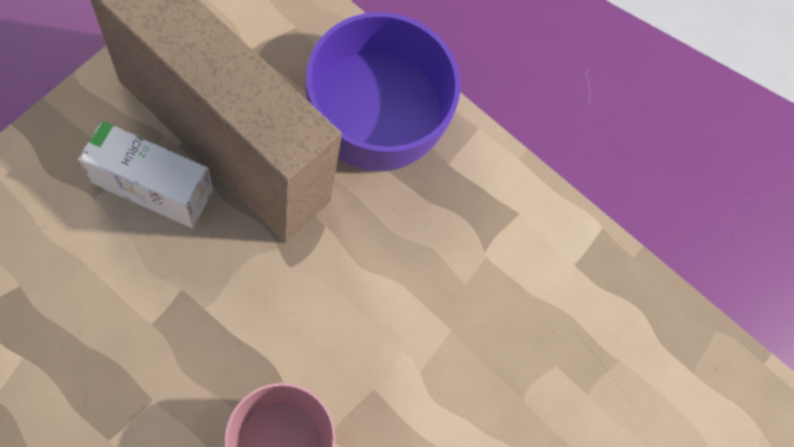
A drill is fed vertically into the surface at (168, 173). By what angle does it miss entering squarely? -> 0 deg.
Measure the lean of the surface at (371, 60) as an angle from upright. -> 90 deg.
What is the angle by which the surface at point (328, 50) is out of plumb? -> 3 deg.
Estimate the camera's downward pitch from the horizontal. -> 70 deg.
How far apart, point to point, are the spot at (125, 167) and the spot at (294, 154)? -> 9cm.
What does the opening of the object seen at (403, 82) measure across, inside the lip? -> 7cm.
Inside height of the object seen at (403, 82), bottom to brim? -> 3cm.
